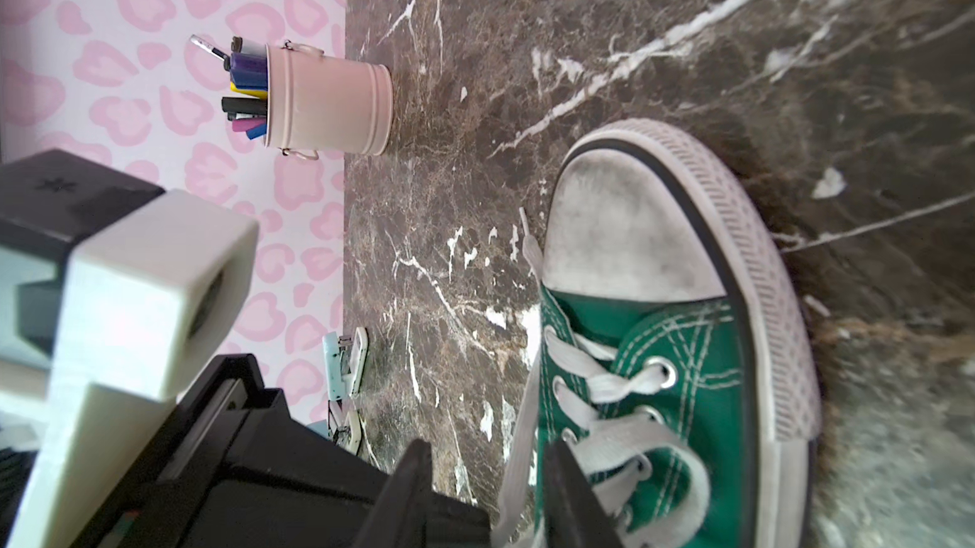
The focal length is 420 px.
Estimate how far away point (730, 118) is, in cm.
14.4
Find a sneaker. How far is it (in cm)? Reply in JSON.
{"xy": [674, 386], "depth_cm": 12.7}
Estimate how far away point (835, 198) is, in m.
0.119
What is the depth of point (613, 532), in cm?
6.7
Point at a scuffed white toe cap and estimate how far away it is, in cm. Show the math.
Location: (623, 247)
Endpoints: (631, 300), (645, 166)
Apparent span = √((645 − 631)² + (300 − 166)²) = 135 px
Real span ≈ 3.9 cm
Depth = focal length × real span / apparent span = 420 × 3.9 / 135 = 12.1 cm
